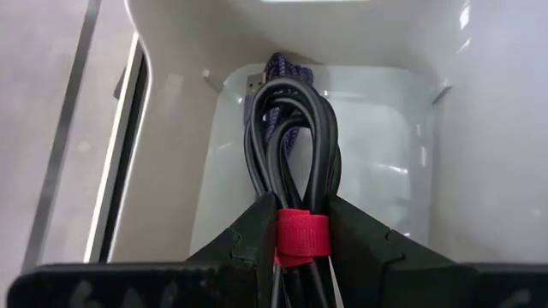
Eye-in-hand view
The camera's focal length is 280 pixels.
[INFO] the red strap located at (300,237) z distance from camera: 3.4 inches.
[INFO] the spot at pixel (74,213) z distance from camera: 42.1 inches.
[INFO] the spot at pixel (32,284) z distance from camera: 1.4 inches.
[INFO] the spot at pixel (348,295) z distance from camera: 3.2 inches.
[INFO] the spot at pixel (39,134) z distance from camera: 46.1 inches.
